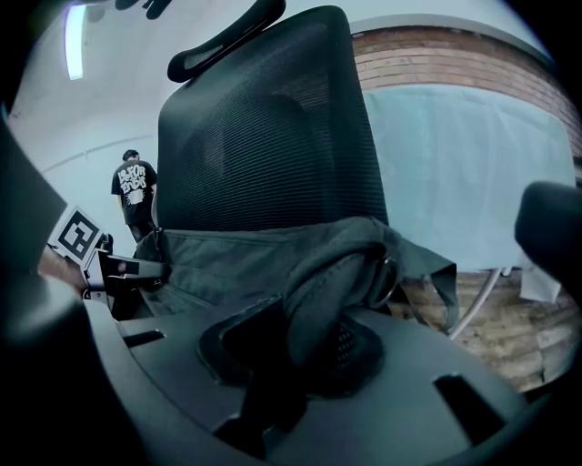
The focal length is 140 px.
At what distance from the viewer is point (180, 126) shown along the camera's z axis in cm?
19.7

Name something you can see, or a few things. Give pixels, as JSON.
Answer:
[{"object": "bag", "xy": [237, 259]}]
